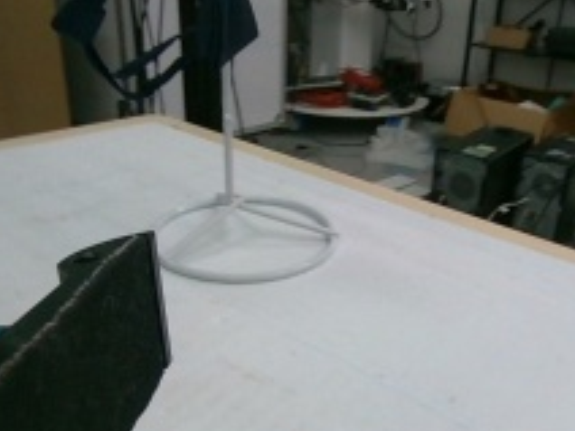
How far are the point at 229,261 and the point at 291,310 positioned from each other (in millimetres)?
76

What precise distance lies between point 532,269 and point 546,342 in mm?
89

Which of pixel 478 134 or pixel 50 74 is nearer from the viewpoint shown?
pixel 478 134

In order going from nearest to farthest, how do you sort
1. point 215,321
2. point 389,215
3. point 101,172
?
point 215,321
point 389,215
point 101,172

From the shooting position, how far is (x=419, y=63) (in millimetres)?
3350

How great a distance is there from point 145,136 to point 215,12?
37.7cm

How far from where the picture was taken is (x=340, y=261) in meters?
0.41

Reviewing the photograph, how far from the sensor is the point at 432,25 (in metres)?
3.36

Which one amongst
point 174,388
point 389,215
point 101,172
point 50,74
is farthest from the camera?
point 50,74

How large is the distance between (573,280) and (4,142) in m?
0.61

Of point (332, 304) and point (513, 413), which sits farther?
point (332, 304)

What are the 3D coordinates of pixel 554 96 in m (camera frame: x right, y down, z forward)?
(1.253, -0.562, 2.630)

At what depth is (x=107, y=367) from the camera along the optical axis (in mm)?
79

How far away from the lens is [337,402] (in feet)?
0.92

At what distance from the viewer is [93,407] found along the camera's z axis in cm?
7.6

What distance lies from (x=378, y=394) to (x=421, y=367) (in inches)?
1.29

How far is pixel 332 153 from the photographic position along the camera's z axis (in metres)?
2.76

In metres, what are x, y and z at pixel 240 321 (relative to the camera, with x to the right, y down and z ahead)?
(-0.026, 0.061, 0.346)

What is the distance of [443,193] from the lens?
66.57 inches

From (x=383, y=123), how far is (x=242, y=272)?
2732 millimetres

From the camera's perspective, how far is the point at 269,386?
0.964 ft

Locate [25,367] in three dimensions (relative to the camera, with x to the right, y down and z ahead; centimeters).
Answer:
(-2.6, 1.6, 6.4)

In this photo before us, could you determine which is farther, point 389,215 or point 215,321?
point 389,215
